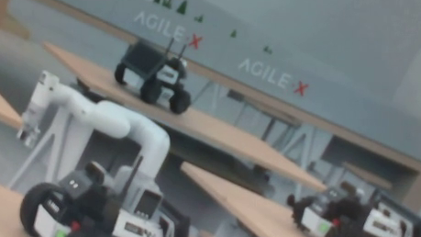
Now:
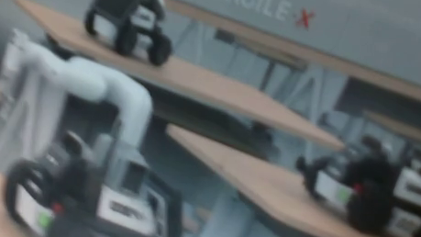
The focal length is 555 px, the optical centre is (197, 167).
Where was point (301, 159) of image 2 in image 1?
[291, 197]
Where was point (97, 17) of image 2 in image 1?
[127, 71]
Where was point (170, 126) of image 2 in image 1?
[184, 163]
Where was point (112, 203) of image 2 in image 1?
[127, 224]
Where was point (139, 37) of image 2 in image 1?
[163, 89]
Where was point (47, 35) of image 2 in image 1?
[78, 80]
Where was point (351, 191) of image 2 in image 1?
[330, 225]
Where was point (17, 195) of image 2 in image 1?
[37, 214]
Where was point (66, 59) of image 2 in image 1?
[96, 102]
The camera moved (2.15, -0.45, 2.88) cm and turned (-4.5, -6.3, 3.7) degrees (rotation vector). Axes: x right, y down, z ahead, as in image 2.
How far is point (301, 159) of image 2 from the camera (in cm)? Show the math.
Match in image 1: (291, 197)
Lens distortion: small
With the camera's turn undone = (291, 197) rotated by (4.5, 6.3, -3.7) degrees = (356, 145)
Parallax in x = 356 - 301 = 55 px
Pixels from centre = 356 - 197 = 159 px
Depth = (focal length * move right - pixels from centre * move ahead) / parallax = (555 * 2.15 - 159 * 2.88) / 55 = (1193.25 - 457.92) / 55 = 735.33 / 55 = 13.4 cm
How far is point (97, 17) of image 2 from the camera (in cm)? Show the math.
Match in image 1: (127, 71)
Lens distortion: small
With the camera's turn undone = (127, 71) rotated by (4.5, 6.3, -3.7) degrees = (180, 29)
Parallax in x = 180 - 97 = 83 px
Pixels from centre = 180 - 197 = -17 px
Depth = (focal length * move right - pixels from centre * move ahead) / parallax = (555 * 2.15 - (-17) * 2.88) / 83 = (1193.25 - (-48.96)) / 83 = 1242.21 / 83 = 15.0 cm
